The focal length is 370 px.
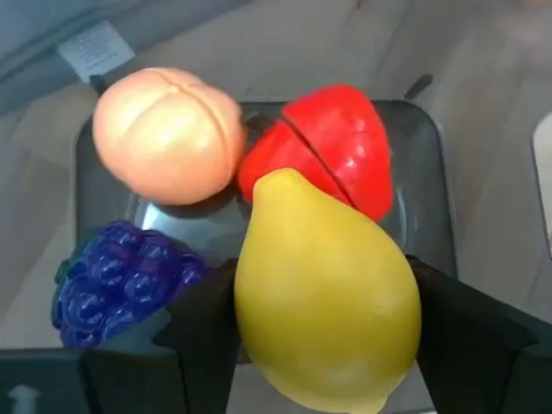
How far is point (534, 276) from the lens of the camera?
18.7 centimetres

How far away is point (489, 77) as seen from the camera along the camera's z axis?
0.20 m

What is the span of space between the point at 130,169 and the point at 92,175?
0.170 feet

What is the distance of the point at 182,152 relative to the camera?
12.6 centimetres

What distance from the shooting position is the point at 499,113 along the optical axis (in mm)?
198

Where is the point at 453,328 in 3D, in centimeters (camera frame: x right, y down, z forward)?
(3.6, 2.5, 7.4)

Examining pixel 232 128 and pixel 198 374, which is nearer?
pixel 198 374

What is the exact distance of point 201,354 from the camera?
6.9 cm

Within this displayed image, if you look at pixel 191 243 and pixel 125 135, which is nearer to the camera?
pixel 125 135

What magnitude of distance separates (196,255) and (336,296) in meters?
0.07

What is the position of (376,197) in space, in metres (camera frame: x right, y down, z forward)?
(0.037, -0.004, 0.136)

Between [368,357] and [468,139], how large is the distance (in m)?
0.16

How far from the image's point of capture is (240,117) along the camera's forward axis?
14.2cm

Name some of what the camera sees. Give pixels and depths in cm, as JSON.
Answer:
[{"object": "yellow lemon", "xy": [326, 297], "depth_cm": 7.4}, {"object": "red strawberry", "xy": [324, 147], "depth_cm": 12.5}]

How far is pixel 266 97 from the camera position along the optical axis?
18.3 cm

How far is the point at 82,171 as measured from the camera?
0.17 metres

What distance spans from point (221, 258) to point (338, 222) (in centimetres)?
9.8

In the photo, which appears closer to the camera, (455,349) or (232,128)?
(455,349)
